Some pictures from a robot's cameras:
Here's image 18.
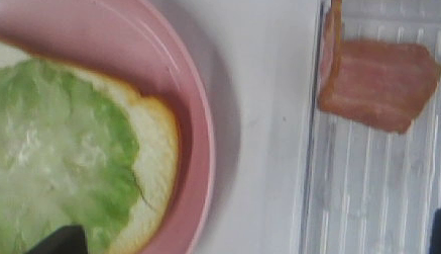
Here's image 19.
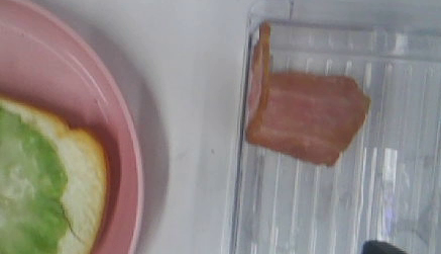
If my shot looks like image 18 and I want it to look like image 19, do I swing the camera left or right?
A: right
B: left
A
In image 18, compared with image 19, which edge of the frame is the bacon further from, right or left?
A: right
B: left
B
